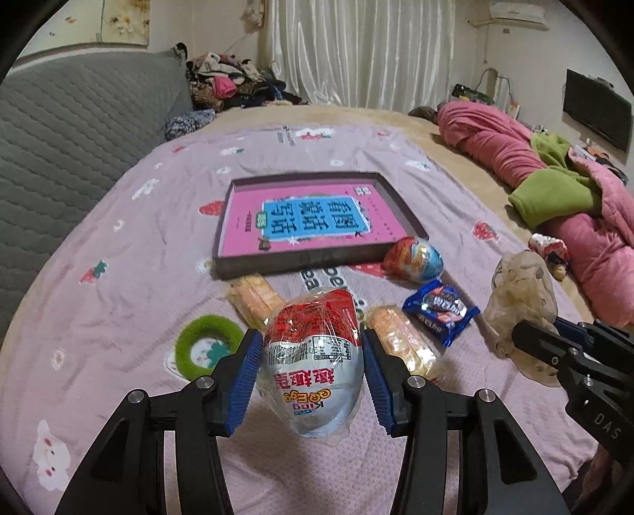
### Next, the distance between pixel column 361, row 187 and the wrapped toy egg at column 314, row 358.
44.6 centimeters

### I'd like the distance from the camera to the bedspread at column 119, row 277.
28.4 centimeters

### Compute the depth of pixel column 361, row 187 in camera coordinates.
47.7 centimeters

